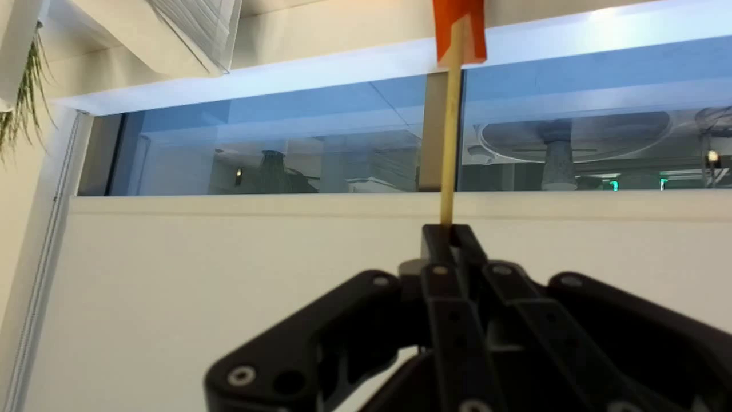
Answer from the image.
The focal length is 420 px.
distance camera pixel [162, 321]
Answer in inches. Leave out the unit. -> 31
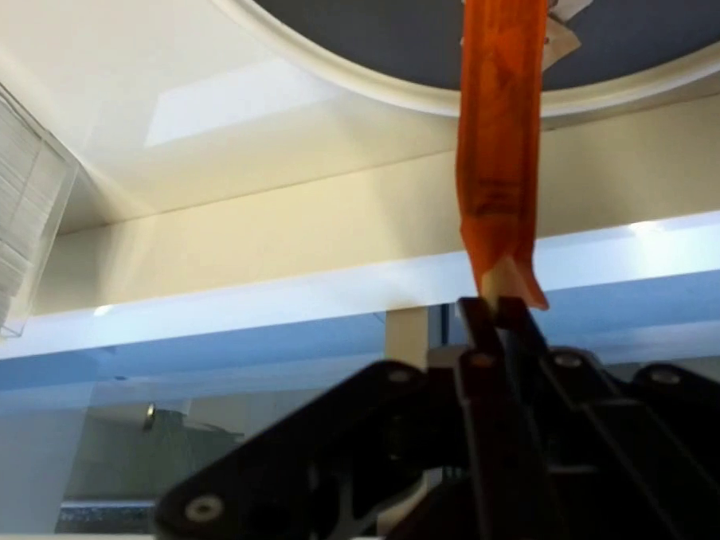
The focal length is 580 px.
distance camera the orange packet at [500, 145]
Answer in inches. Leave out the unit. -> 7
